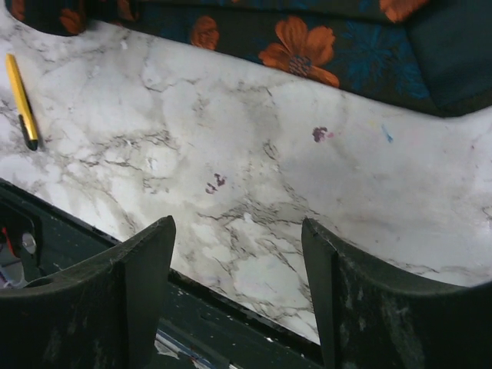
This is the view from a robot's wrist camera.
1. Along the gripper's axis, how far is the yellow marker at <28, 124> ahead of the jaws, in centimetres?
17.2 centimetres.
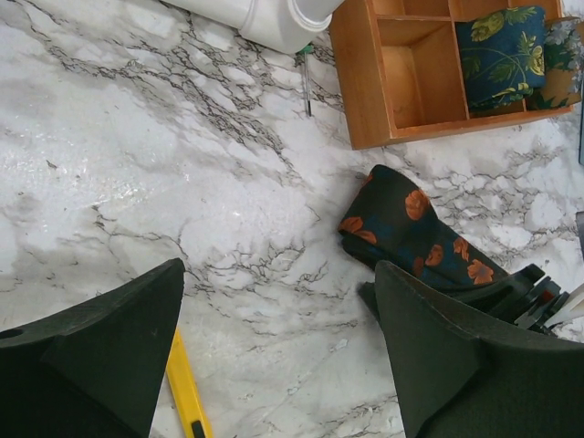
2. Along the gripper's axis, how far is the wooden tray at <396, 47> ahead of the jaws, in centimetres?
24.7 centimetres.
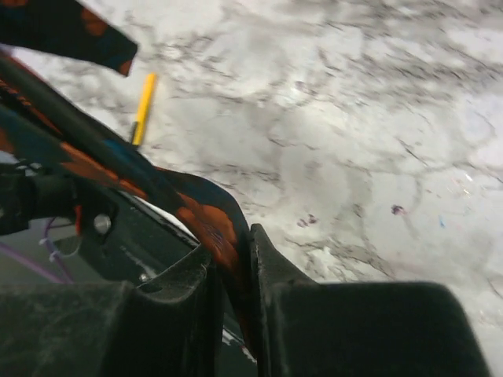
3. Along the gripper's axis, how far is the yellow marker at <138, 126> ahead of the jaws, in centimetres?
24.1 centimetres.
